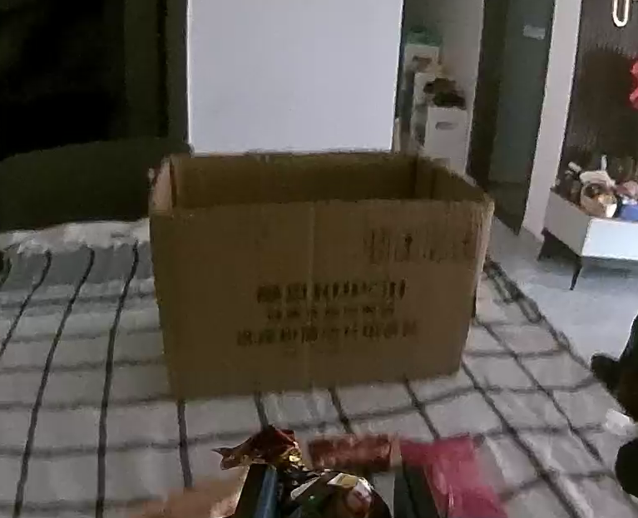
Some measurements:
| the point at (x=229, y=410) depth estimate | 36 centimeters |
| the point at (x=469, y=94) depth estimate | 349 centimeters |
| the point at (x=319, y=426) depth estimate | 35 centimeters |
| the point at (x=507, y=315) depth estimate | 50 centimeters |
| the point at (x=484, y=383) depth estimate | 40 centimeters |
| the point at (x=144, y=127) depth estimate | 154 centimeters |
